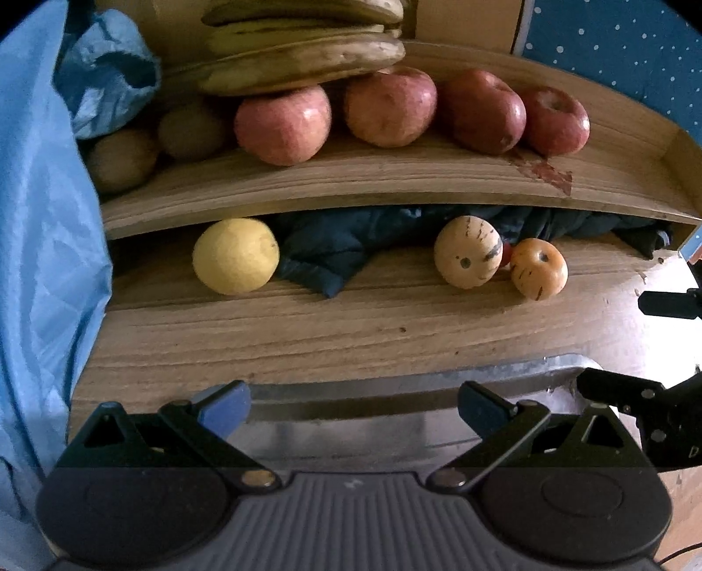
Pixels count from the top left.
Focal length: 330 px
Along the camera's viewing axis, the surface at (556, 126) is 194 millimetres out.
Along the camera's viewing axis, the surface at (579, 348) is 220 millimetres out.
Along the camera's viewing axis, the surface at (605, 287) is 249 millimetres out.
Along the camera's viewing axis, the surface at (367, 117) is 191 millimetres out.
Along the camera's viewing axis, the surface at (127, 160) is 182 millimetres out.
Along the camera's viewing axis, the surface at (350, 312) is 235 millimetres out.
